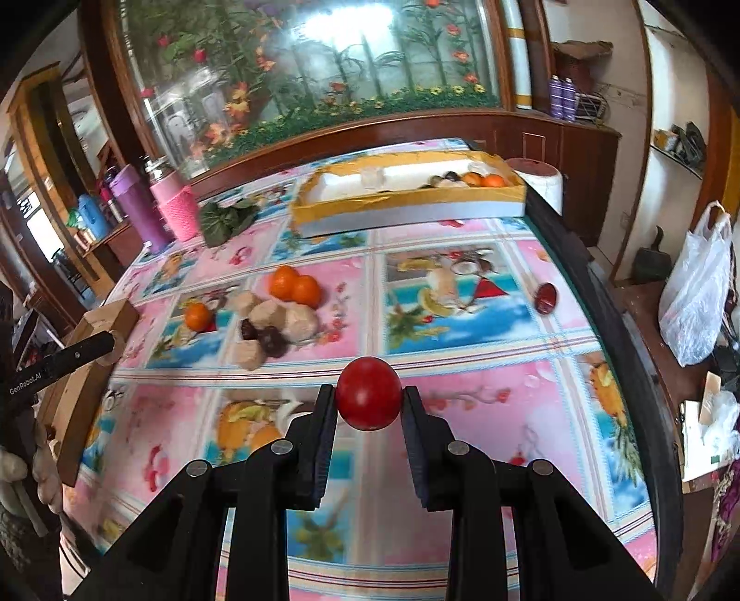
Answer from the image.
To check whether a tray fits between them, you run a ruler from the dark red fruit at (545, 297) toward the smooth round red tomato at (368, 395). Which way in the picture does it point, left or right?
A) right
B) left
B) left
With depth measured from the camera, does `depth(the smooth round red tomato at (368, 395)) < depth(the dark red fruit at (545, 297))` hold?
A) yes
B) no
A) yes
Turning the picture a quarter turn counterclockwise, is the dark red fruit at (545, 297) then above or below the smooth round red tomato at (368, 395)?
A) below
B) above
B) above
